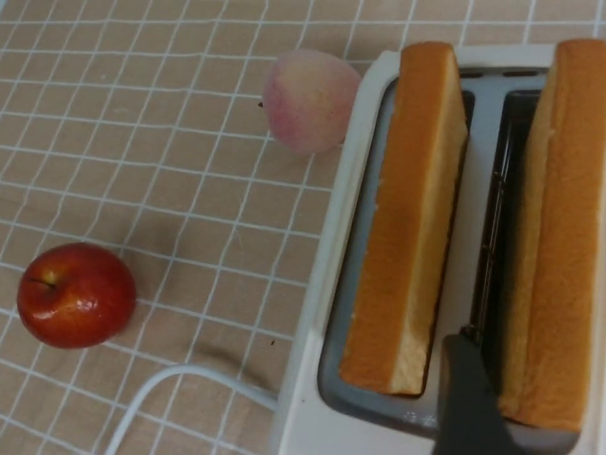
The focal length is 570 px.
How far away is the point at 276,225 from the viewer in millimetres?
495

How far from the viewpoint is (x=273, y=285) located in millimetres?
473

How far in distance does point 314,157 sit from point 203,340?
7.20 inches

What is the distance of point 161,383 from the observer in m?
0.481

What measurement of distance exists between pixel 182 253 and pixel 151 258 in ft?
0.110

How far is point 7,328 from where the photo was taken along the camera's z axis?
1.894 ft

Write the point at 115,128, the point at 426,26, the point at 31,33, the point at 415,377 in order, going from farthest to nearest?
the point at 31,33
the point at 115,128
the point at 426,26
the point at 415,377

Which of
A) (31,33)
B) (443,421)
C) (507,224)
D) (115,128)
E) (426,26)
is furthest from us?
(31,33)

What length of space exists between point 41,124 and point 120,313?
0.334 meters

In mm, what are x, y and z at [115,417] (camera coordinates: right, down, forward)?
(-156, 159, 487)

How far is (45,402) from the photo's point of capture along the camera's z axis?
525mm

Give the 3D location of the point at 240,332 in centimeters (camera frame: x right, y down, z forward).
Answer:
(-5.1, 8.5, 46.9)

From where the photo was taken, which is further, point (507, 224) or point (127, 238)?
point (127, 238)

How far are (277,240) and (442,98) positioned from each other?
30.5 centimetres

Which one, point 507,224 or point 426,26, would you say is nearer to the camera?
point 507,224

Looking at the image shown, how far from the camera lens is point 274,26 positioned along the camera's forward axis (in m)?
0.582

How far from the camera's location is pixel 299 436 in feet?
0.728

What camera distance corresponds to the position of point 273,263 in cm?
48.1

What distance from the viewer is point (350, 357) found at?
0.580ft

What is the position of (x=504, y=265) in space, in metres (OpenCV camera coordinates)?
(0.076, 0.014, 0.213)

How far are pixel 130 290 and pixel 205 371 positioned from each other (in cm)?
8.8

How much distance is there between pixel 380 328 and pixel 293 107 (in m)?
0.290

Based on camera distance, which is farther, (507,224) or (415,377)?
(507,224)
